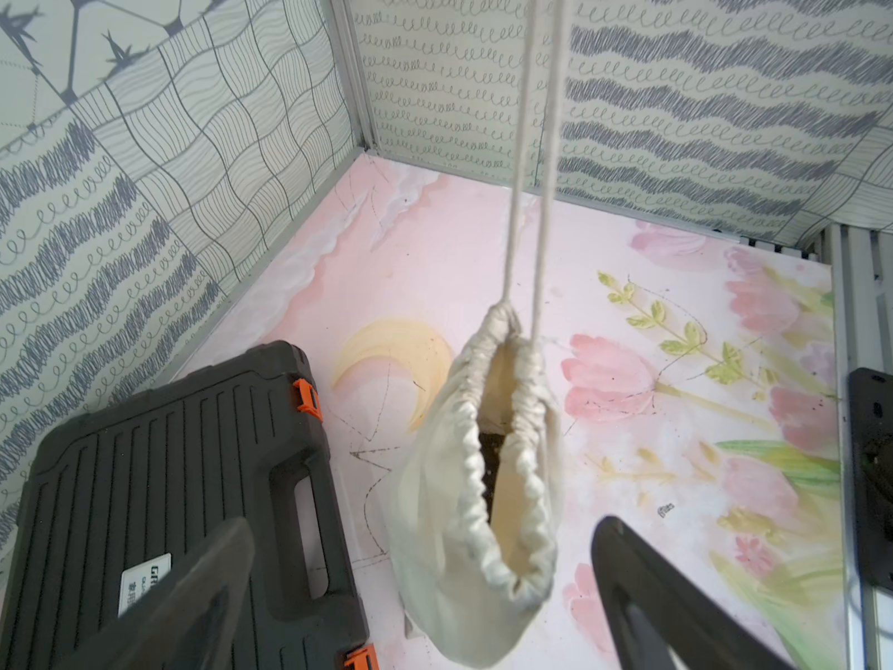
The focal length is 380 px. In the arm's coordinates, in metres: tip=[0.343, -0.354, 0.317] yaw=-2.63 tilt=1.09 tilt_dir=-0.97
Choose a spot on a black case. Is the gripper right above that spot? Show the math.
Black case: pixel (202, 452)
Spot straight below the gripper: (475, 588)
Gap right in the image ≈ -0.244 m
Gap up in the image ≈ 0.100 m
Image right, in the arm's axes = (cos(yaw), sin(yaw)) = (cos(-2.63), sin(-2.63)) = (-0.872, -0.490)
Image up, in the arm's axes = (-sin(yaw), cos(yaw)) = (0.490, -0.872)
Move = gap right · image right + gap up · image up = -0.244 · (-0.872, -0.490) + 0.100 · (0.490, -0.872) = (0.262, 0.032) m
Target = tip + move = (0.343, -0.354) + (0.262, 0.032) = (0.605, -0.322) m
Length of the move = √(0.262² + 0.032²) = 0.264 m
Lined up (within 0.02 m)? 0.264 ≥ 0.02, so no
